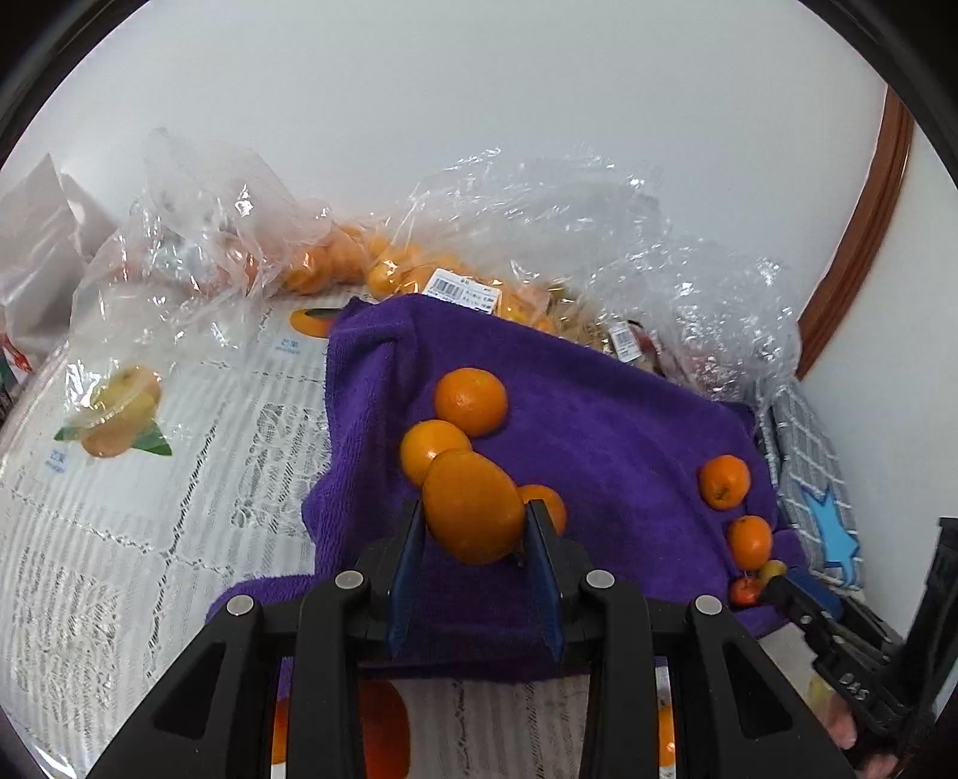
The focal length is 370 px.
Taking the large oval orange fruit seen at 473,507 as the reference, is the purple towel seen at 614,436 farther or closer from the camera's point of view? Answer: Farther
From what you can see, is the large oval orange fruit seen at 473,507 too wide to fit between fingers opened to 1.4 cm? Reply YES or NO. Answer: YES
